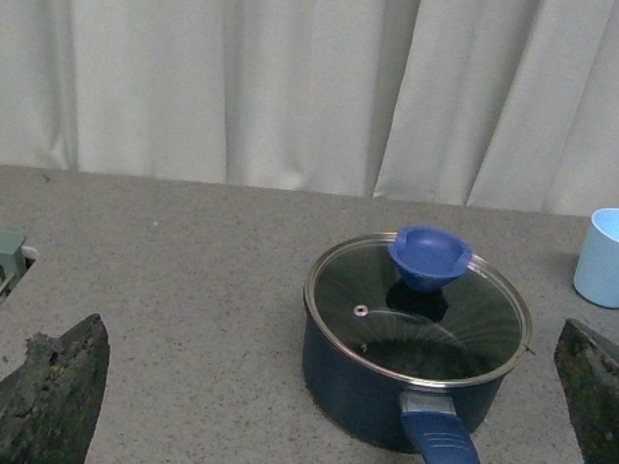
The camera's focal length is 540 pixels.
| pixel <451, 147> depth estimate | 69 cm |
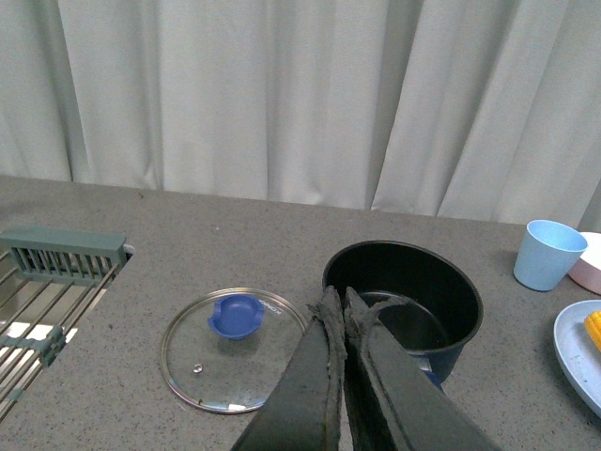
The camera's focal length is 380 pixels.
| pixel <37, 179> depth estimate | 74 cm |
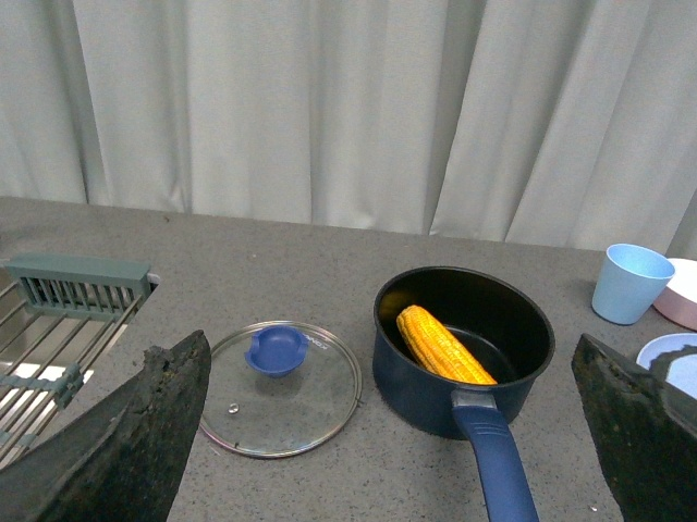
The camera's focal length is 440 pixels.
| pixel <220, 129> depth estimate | 65 cm |
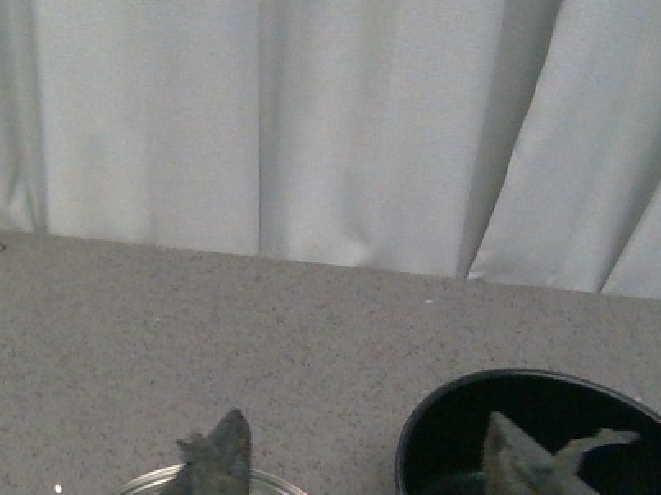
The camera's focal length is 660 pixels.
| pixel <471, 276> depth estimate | 62 cm |
